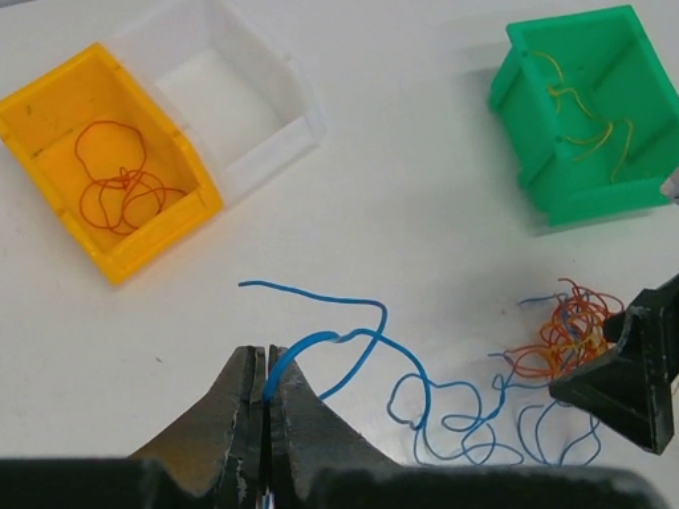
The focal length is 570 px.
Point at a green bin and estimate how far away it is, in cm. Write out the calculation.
Location: (600, 127)
Edges: (555, 17), (627, 210)
Size in pixels = sqrt((627 - 555)**2 + (210 - 17)**2) = 206 px
True size ~ 18.5 cm
Distance from the camera = focal length * true size / size in pixels = 570 * 18.5 / 206 = 51.2 cm
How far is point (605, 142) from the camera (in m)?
0.545
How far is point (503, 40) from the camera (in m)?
0.605
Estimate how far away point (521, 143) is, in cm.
53.4
